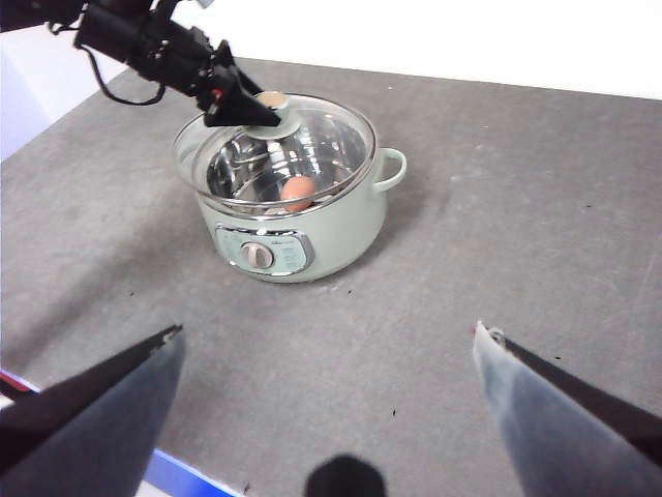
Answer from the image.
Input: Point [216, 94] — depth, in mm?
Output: 494
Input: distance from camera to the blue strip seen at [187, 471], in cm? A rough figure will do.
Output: 47
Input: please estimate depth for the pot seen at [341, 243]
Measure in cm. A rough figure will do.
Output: 55
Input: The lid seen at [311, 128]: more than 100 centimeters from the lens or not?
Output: No
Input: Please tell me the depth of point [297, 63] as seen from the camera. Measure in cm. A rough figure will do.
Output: 99
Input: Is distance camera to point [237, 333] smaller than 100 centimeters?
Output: Yes
